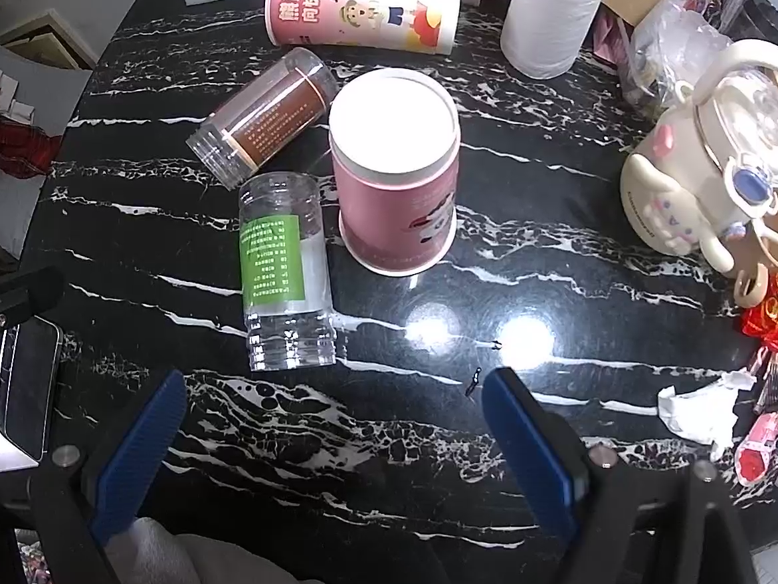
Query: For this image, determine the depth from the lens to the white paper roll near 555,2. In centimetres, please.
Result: approximately 23.4 cm
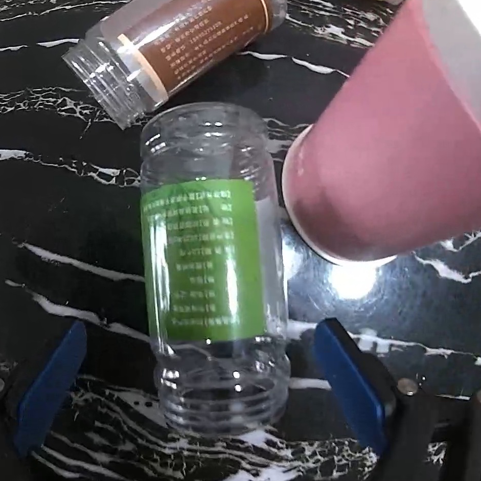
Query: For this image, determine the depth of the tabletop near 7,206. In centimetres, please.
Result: approximately 18.3 cm
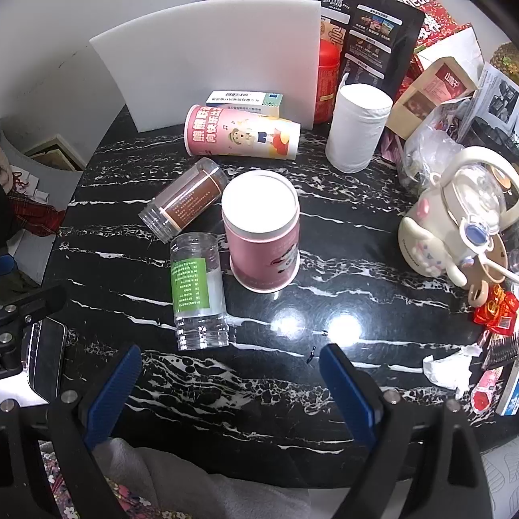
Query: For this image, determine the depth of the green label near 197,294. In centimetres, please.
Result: approximately 25.1 cm
